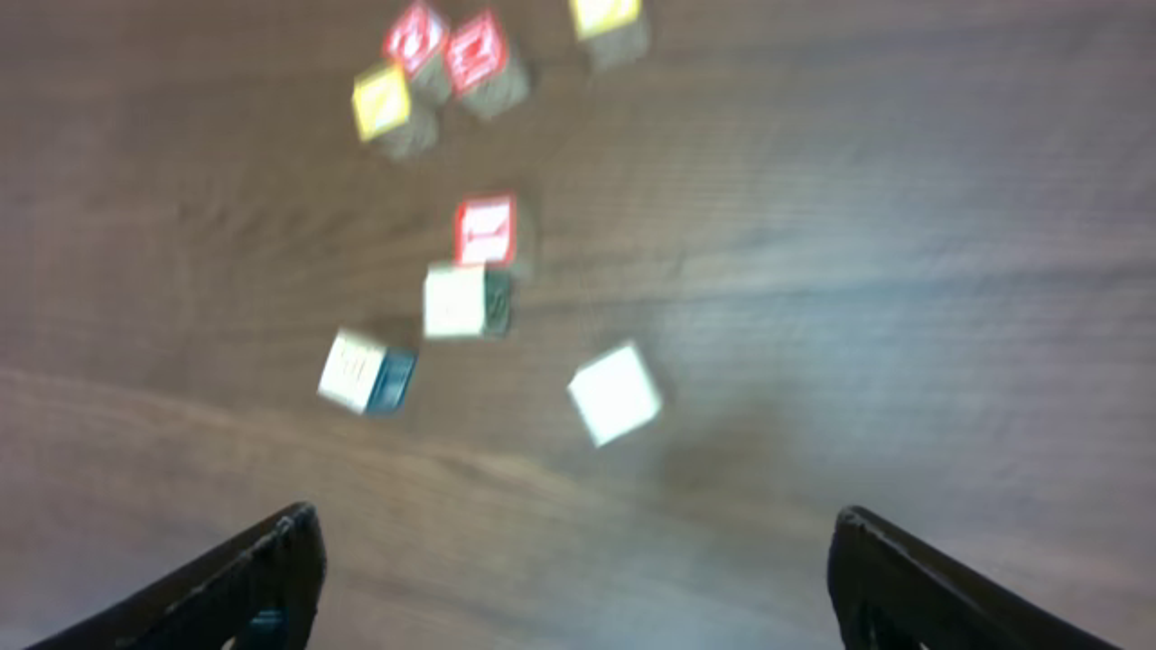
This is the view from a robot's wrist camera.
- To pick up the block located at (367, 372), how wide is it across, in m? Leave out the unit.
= 0.040
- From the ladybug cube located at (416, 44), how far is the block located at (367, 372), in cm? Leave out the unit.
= 16.7
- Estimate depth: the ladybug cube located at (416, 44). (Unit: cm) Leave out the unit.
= 29.6
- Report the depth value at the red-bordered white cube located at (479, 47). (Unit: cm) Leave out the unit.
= 28.3
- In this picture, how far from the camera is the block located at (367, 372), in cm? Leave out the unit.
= 28.4
